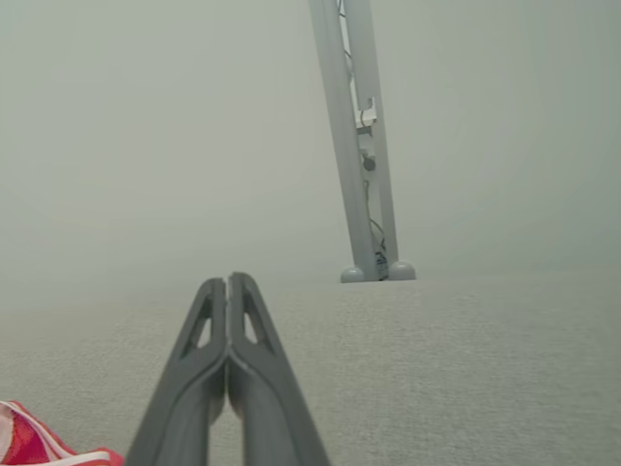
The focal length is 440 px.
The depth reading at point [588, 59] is 23.0 inches.
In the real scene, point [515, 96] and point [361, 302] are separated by 14.7 inches, point to point.
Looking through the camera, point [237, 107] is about 26.4 inches away.
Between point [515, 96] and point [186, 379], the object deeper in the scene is point [515, 96].
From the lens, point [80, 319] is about 19.2 inches away.
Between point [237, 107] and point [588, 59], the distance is 17.4 inches.
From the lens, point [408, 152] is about 26.2 inches away.
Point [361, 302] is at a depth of 16.0 inches.
